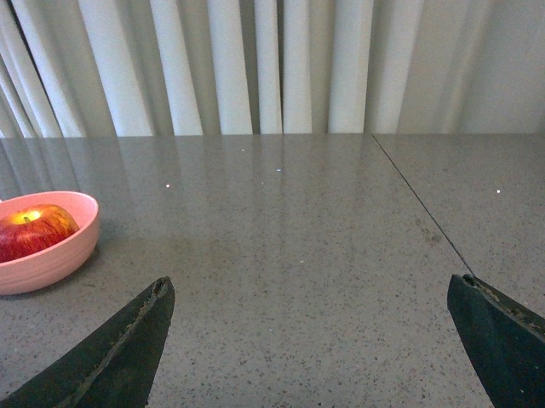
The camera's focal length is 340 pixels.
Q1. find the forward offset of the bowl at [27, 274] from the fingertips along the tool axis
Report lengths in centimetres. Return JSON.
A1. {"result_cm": 14.5}

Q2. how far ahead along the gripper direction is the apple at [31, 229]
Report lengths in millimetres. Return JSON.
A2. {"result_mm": 190}

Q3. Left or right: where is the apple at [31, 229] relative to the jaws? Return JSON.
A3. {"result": "left"}

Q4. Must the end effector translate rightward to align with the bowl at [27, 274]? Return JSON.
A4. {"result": false}

